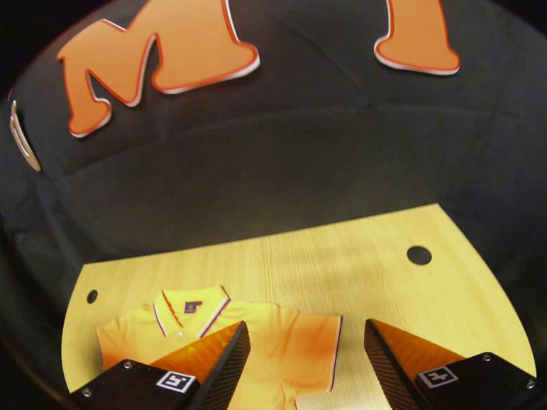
| depth reading for the spot at pixel (208, 290) | 0.400 m |
| depth at the spot at pixel (416, 224) | 0.437 m |
| proximity winner the spot at pixel (394, 180) vs the spot at pixel (195, 349) | the spot at pixel (195, 349) |
| distance from camera to the spot at pixel (379, 177) | 0.382 m |
| range the spot at pixel (394, 180) to the spot at pixel (416, 224) | 0.146 m |
| spatial distance the spot at pixel (195, 349) to the spot at pixel (267, 395) | 0.248 m |
| the spot at pixel (228, 76) depth from viewpoint | 0.249 m |
| the spot at pixel (267, 395) depth (from camera) | 0.215 m |
